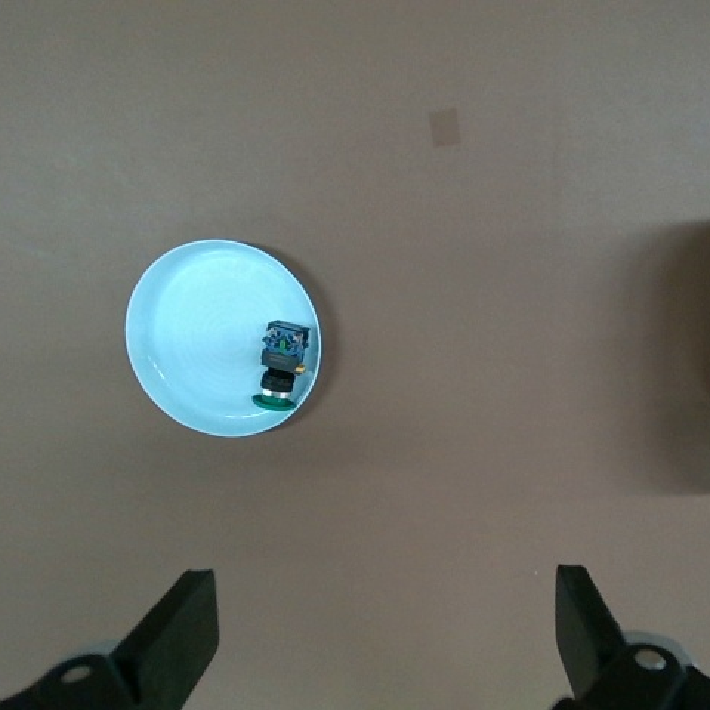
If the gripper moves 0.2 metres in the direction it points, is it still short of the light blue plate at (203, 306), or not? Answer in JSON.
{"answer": true}
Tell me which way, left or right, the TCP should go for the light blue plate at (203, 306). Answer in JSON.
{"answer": "left"}
